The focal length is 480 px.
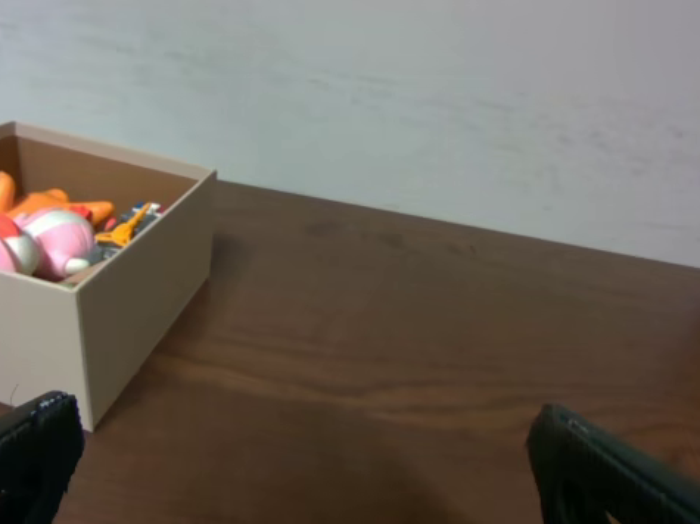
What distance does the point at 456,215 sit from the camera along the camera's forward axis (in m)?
0.642

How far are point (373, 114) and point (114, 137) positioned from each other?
33.0 cm

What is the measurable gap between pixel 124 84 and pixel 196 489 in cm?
49.4

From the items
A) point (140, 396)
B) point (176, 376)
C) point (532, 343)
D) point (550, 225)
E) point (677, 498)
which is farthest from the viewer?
point (550, 225)

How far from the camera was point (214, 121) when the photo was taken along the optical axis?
57.5 centimetres

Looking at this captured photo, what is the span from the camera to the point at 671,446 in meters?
0.365

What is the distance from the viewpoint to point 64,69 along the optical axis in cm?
54.3

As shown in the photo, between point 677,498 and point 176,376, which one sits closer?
point 677,498

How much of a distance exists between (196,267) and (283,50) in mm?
294

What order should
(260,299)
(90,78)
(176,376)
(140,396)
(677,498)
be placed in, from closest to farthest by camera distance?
(677,498)
(140,396)
(176,376)
(260,299)
(90,78)

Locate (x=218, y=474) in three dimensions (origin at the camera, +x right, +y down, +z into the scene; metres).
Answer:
(-0.073, 0.119, 0.259)

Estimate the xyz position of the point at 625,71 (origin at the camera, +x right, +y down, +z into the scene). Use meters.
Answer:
(0.300, -0.209, 0.554)

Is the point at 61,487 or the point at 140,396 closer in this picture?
the point at 61,487

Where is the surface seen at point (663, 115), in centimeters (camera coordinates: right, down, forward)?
(35.4, -16.7, 57.9)

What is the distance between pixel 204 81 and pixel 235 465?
450 millimetres

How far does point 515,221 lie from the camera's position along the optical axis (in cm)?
64.6

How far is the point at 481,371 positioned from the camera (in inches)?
15.35

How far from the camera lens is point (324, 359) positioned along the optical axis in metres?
0.361

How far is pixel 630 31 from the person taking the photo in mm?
534

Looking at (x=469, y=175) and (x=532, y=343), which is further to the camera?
(x=469, y=175)

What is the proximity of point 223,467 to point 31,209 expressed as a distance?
232 millimetres

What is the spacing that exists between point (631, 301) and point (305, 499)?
0.450 metres

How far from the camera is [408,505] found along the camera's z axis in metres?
0.272
